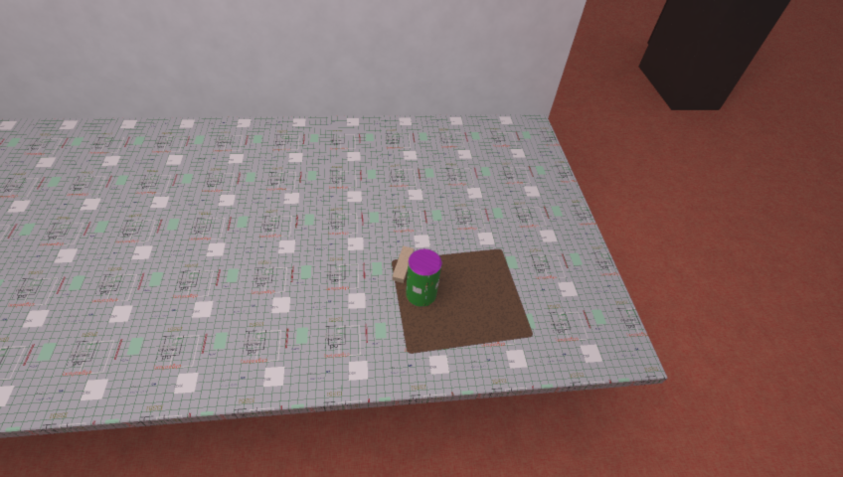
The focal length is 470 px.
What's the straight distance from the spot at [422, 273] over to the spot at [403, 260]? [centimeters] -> 15.5
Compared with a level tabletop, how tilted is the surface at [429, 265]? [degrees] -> 1
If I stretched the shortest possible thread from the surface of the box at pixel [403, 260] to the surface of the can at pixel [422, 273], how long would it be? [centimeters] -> 1.4
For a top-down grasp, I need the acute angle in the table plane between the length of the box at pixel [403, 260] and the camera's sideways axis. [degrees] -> 76
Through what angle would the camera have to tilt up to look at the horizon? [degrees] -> 50
